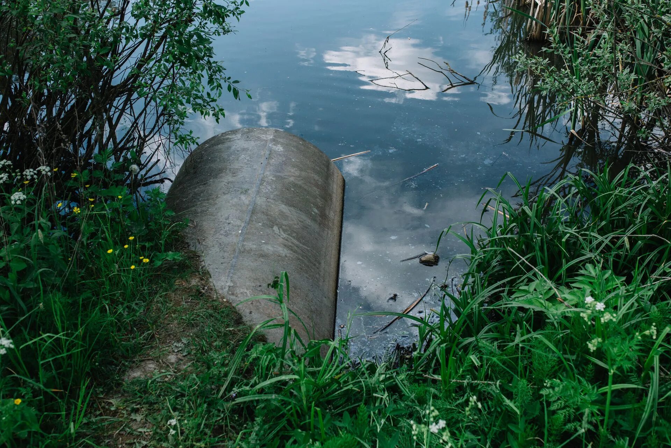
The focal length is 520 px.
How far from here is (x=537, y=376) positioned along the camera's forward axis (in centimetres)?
200

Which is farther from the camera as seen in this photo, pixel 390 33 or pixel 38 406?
pixel 390 33

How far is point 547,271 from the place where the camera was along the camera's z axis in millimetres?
2850

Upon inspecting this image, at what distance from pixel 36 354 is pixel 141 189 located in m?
2.90

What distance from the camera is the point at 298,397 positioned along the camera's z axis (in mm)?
2139

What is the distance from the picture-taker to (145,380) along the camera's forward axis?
230cm

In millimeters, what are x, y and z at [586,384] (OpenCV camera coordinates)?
(879, 560, 1833)

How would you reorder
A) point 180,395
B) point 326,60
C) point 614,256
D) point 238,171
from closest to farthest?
point 180,395
point 614,256
point 238,171
point 326,60

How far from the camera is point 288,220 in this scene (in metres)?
3.48

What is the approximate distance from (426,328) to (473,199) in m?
2.15

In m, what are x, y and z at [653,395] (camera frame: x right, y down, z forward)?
(1.07, 0.58, 1.77)

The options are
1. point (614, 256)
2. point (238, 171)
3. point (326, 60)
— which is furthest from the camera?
point (326, 60)

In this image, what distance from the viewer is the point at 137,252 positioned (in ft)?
10.0

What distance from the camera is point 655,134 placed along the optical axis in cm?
465

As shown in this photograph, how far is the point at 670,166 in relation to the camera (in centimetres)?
352

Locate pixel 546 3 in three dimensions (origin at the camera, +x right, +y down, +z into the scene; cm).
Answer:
(275, -286, 681)

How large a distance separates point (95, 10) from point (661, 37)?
4.01m

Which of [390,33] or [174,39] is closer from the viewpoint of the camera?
[174,39]

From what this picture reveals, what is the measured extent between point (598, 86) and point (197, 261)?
3.34m

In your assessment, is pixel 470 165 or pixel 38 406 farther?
pixel 470 165

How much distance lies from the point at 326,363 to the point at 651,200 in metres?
2.26

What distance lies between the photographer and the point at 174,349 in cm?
250

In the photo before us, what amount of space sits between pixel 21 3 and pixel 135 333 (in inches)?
81.9
